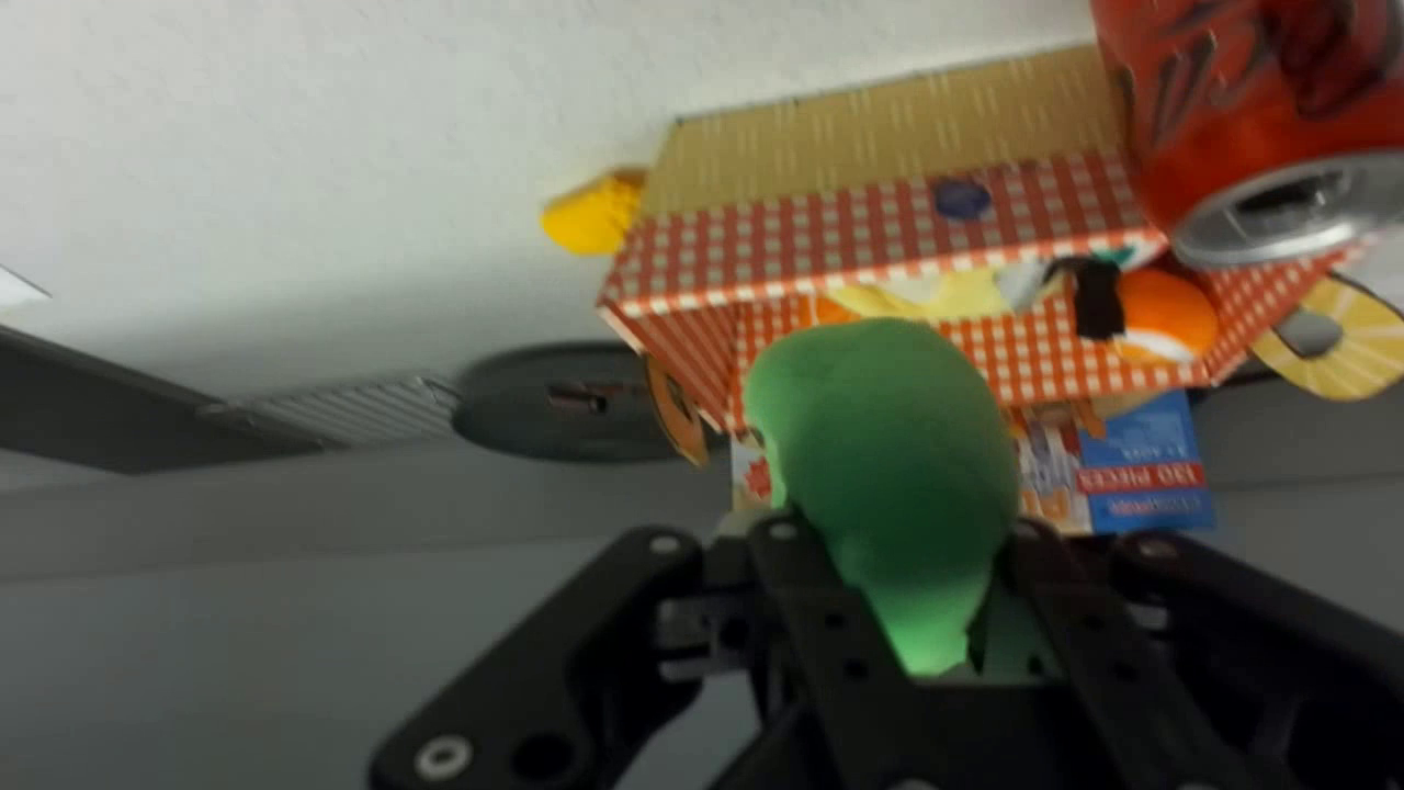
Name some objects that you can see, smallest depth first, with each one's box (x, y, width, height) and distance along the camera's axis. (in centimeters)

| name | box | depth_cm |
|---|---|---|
| red soda can | [1091, 0, 313, 268] | 19.3 |
| red checkered box | [598, 153, 756, 277] | 28.8 |
| yellow toy | [1252, 275, 152, 127] | 30.7 |
| yellow toy | [826, 261, 235, 62] | 38.3 |
| yellow toy | [541, 170, 104, 86] | 39.6 |

